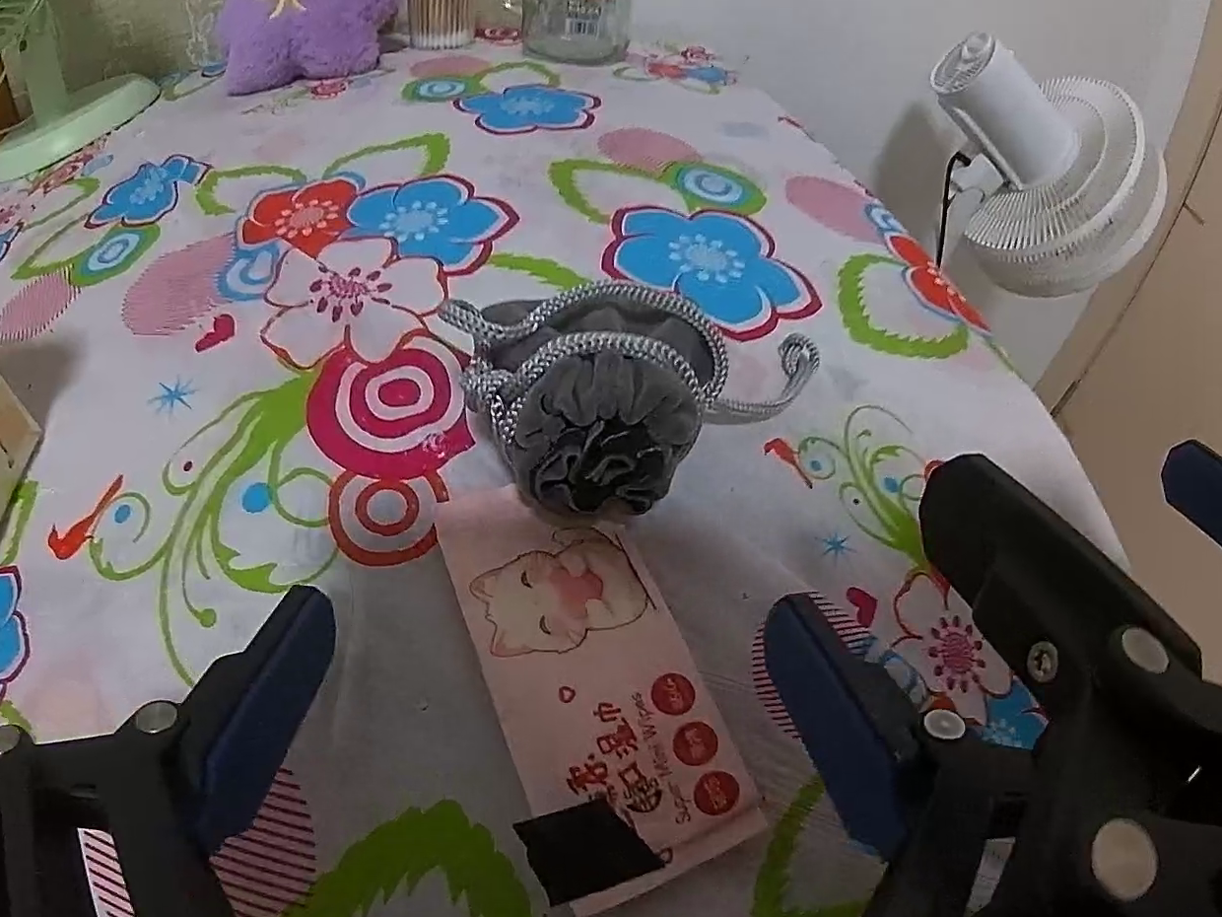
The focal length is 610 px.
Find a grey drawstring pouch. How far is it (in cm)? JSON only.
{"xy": [597, 387], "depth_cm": 11.5}
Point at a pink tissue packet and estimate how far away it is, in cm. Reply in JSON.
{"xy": [608, 712], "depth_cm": 10.2}
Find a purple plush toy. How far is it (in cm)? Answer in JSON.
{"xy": [306, 9], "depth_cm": 32.2}
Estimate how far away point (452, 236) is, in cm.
21.8
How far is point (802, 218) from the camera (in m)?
0.244
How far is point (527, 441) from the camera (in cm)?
12.0
